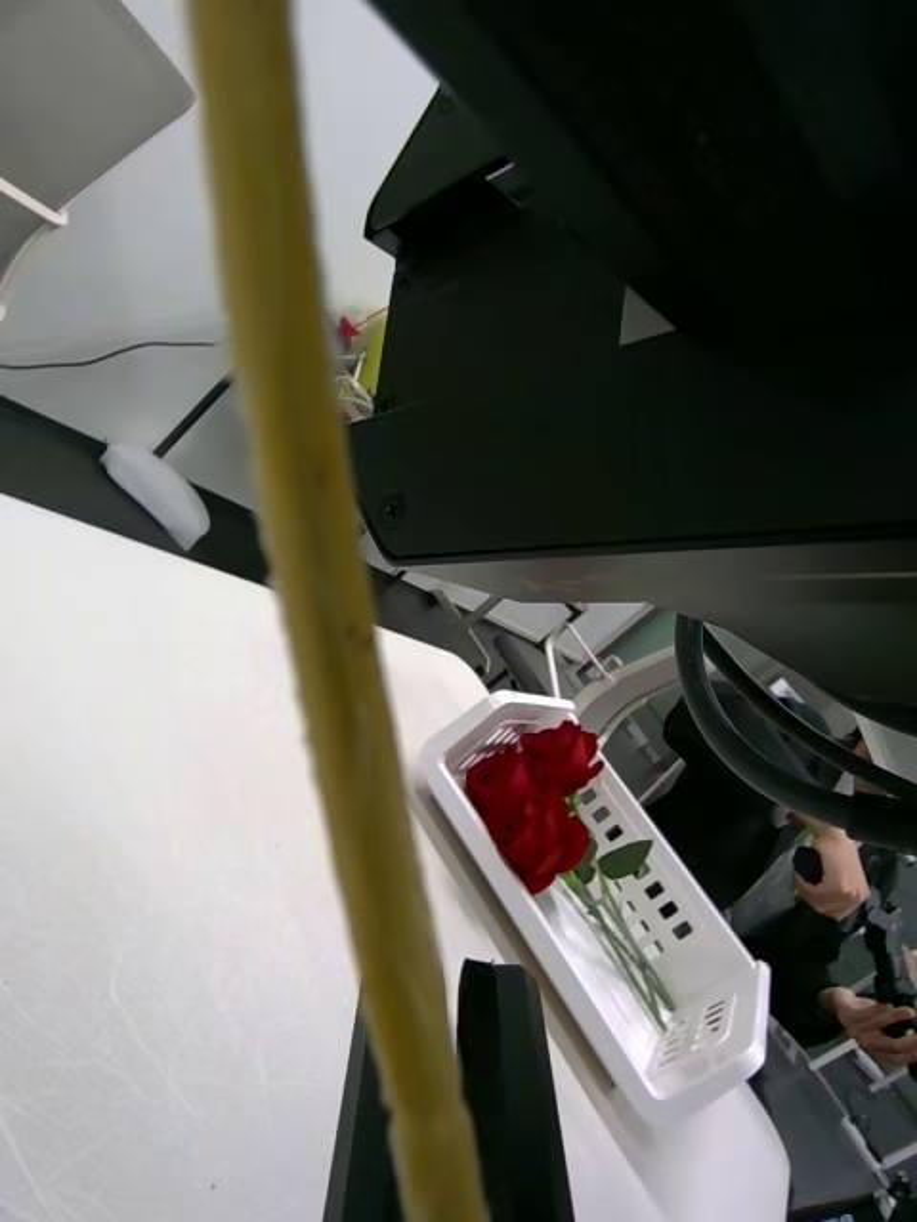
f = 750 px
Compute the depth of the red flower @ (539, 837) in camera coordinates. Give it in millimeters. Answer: ~643 millimeters
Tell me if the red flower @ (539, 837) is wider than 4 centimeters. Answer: yes
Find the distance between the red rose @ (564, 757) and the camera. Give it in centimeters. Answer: ~76.7 centimeters
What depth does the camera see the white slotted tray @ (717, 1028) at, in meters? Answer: ~0.669 meters
